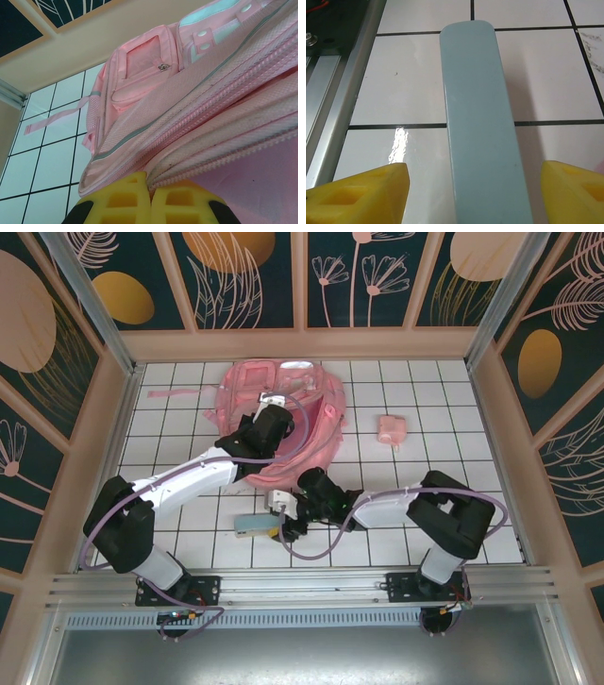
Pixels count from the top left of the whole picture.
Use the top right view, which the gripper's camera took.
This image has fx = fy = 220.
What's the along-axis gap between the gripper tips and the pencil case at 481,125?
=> 0.016 metres.
